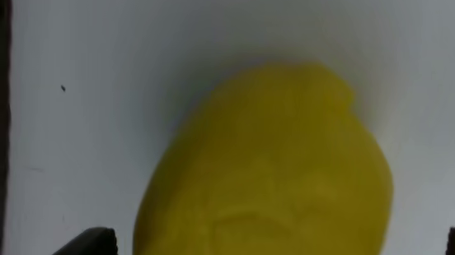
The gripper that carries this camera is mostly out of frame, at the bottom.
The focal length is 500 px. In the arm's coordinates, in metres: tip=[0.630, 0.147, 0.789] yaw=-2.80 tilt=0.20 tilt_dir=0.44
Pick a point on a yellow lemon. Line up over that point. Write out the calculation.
Yellow lemon: pixel (264, 194)
Spot straight below the gripper: (281, 244)
Offset right in the image: about -0.004 m
Offset up in the image: about 0.012 m
Image right, in the arm's axes = (cos(yaw), sin(yaw)) = (cos(-2.80), sin(-2.80)) = (-0.942, -0.335)
Image up, in the arm's axes = (-sin(yaw), cos(yaw)) = (0.335, -0.942)
Move = offset right * image right + offset up * image up = -0.004 * (-0.942, -0.335) + 0.012 * (0.335, -0.942) = (0.008, -0.010) m
Goal = tip + move = (0.630, 0.147) + (0.008, -0.010) = (0.638, 0.137) m
Distance to move = sqrt(0.008^2 + (-0.010)^2) = 0.013 m
Lined up before the move (within 0.02 m)? 0.013 < 0.02, so yes
